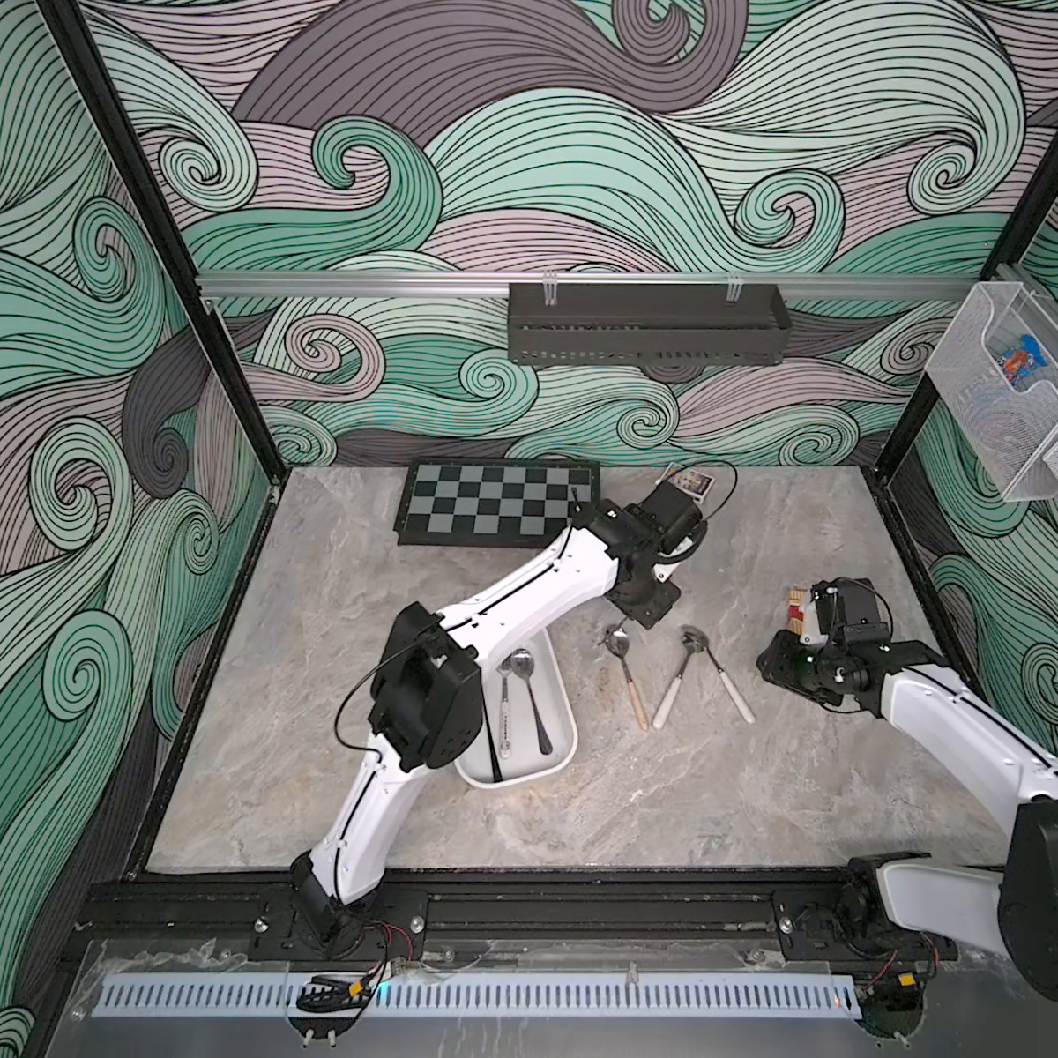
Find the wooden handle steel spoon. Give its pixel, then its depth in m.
(617, 639), 0.973 m
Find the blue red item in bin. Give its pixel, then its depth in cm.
(1020, 364), 84.8 cm
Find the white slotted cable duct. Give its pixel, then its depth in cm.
(524, 994), 71.2 cm
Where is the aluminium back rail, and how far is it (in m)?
(590, 279), 0.953 m
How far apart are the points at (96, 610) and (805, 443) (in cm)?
117.6
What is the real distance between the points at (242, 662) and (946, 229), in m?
1.225
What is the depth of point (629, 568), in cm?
65.1
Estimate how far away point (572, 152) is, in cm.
84.8
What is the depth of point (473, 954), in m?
0.737
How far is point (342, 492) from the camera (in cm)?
120.3
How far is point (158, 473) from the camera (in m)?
0.916
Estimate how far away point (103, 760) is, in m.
0.802
